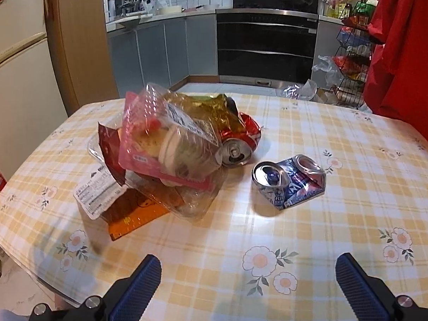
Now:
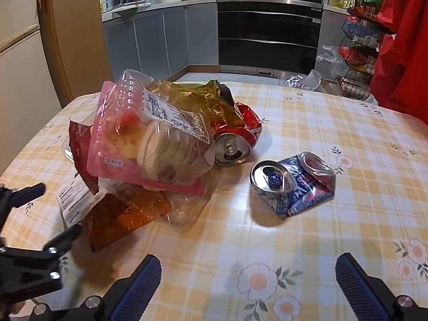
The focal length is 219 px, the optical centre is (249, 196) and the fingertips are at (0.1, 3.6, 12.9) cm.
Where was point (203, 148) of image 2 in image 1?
[214, 150]
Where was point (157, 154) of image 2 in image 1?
[176, 153]
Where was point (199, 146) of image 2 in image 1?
[210, 148]
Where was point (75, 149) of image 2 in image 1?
[104, 148]
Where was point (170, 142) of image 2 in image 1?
[188, 144]
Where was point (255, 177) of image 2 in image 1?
[256, 175]
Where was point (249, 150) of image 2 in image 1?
[250, 153]
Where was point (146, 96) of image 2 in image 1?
[166, 105]
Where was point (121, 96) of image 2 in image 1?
[147, 105]
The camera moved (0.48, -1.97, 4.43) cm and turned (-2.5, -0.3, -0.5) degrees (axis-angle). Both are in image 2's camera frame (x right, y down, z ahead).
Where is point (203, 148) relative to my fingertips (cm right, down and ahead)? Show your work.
Same point in image 1: (214, 150)
Lens distortion: small
Without the rotation = (214, 150) rotated by (2.5, 0.3, 0.5) degrees = (215, 140)
Shift in x = 215 − 203 = 12 px
Pixels from centre = 215 − 249 = -34 px
Depth = (focal length × move right − pixels from centre × move ahead) ÷ shift = (219 × 0.48 − (-34) × 4.43) ÷ 12 = (105.12 − (-150.62)) ÷ 12 = 255.74 ÷ 12 = 21.3 cm
Right of the camera ≈ -4.6 cm
Down from the camera ≈ -4.8 cm
From the fingertips = (right, down, depth) − fingertips = (-4.6, -4.8, 21.3) − (0.1, 3.6, 12.9) = (-4.7, -8.4, 8.4) cm
Between the fingers? no
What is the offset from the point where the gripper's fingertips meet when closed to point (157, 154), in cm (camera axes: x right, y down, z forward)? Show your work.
Same point in image 1: (176, 153)
Lens distortion: too large to triangulate
Depth ≈ 18.8 cm
Right of the camera ≈ -8.6 cm
Down from the camera ≈ -3.9 cm
From the fingertips = (right, down, depth) − fingertips = (-8.6, -3.9, 18.8) − (0.1, 3.6, 12.9) = (-8.7, -7.5, 5.9) cm
Between the fingers? no
